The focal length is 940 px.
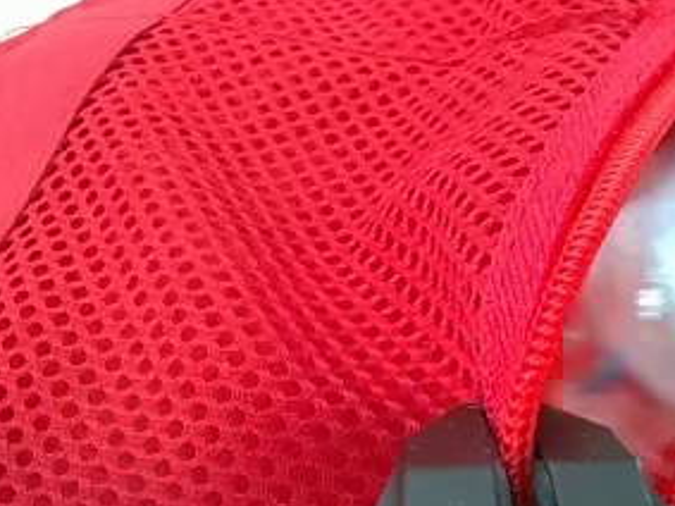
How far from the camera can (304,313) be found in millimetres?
125

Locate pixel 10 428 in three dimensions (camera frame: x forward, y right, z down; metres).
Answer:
(0.122, -0.042, 0.023)

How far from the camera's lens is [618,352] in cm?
10.8

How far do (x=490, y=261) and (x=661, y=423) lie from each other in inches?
1.12

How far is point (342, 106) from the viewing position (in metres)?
0.154

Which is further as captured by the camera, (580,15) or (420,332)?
(580,15)

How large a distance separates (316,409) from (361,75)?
66 millimetres

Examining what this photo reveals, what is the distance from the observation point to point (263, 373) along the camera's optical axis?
0.387ft

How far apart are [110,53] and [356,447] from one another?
3.72 inches

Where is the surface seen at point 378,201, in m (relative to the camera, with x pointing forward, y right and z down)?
(0.138, 0.006, -0.007)

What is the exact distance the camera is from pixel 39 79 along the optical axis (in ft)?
0.574

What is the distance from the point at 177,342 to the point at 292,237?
25 mm

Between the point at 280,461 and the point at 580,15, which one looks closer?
the point at 280,461

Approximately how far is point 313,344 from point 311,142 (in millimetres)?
42

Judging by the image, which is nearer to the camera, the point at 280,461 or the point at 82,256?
the point at 280,461

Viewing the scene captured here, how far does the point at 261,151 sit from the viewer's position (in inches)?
5.91

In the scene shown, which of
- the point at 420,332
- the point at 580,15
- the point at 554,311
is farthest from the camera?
the point at 580,15

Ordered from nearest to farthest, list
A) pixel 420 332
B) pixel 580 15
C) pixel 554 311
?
pixel 554 311, pixel 420 332, pixel 580 15

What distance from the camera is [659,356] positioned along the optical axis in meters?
0.107

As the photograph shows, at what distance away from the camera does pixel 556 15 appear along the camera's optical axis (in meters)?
0.154

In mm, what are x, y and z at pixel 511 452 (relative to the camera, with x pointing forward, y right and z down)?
(78, 15, 17)

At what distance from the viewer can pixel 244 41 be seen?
0.168m
